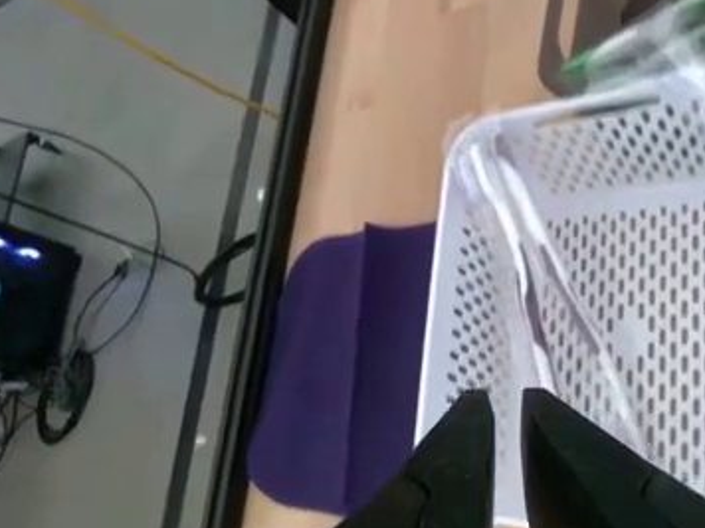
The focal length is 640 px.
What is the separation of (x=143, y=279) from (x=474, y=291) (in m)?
1.984

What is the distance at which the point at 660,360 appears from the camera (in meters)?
0.307

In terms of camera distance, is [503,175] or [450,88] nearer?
[503,175]

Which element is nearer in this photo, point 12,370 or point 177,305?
point 177,305

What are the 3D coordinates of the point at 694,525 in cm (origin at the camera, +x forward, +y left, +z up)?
(5.7, -3.3, -2.5)

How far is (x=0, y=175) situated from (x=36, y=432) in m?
1.153

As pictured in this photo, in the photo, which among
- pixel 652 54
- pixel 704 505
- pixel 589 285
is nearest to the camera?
pixel 704 505

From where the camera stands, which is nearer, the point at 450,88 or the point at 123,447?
the point at 450,88

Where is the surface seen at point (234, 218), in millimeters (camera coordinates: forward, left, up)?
(1985, 342, 133)

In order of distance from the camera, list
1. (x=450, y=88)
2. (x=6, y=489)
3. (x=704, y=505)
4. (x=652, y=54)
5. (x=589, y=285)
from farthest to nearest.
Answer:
(x=6, y=489) → (x=450, y=88) → (x=589, y=285) → (x=652, y=54) → (x=704, y=505)

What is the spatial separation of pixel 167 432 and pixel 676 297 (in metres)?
1.751

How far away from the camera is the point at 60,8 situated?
132.76 inches

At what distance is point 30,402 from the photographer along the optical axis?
2.356m

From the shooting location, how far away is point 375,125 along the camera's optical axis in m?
0.498

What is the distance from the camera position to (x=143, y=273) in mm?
2185

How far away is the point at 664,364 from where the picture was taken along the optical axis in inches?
12.04

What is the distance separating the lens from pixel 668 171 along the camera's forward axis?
0.323 metres

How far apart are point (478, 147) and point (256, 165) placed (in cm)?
173.7

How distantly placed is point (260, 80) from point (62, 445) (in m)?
1.335

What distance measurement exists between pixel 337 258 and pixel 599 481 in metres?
0.404

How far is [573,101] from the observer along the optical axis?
291 mm

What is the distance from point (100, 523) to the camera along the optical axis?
191.7 cm

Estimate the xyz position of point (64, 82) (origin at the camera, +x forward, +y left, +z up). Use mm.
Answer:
(3067, 1257, 801)
